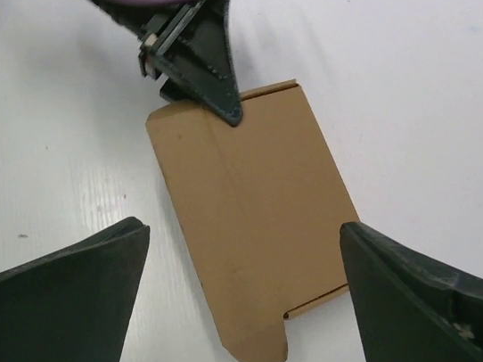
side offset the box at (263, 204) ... 0.4 inches to the right
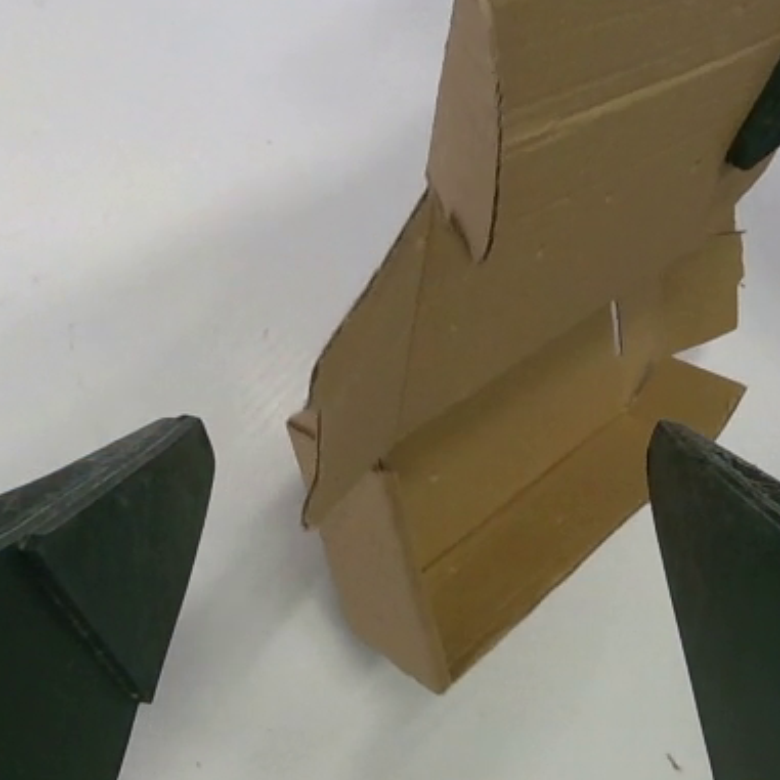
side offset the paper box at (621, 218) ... 2.2 inches to the right
